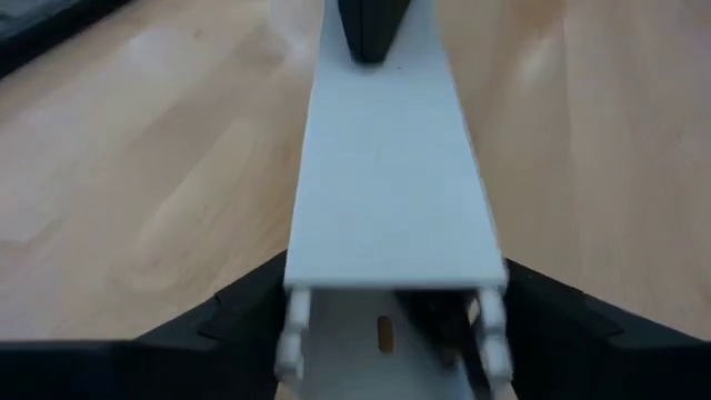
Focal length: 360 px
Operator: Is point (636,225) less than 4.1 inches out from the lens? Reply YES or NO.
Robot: NO
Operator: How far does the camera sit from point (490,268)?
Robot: around 7.7 centimetres
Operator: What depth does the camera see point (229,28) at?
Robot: around 26.3 centimetres
